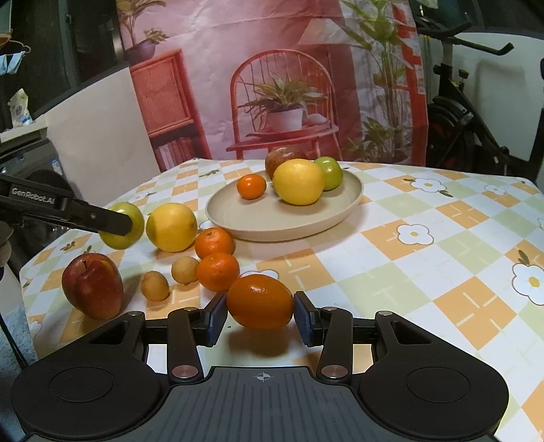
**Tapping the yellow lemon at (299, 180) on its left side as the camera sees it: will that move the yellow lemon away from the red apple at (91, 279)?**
Yes.

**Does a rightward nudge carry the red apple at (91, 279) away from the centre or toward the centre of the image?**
Toward the centre.

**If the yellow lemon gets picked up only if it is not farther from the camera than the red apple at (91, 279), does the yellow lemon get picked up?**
No.

